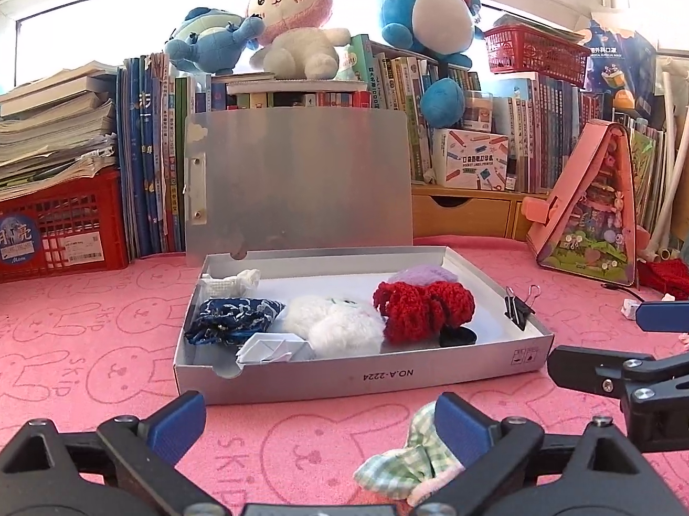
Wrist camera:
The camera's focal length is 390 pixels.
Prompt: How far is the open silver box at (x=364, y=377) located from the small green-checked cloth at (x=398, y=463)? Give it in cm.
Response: 9.2 cm.

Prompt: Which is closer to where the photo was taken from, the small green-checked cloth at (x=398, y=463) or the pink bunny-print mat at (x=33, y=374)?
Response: The small green-checked cloth.

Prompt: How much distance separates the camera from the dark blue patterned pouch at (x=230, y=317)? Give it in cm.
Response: 28.4 cm.

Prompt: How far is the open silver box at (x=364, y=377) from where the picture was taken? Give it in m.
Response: 0.266 m.

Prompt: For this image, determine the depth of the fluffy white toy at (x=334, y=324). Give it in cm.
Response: 28.5 cm.

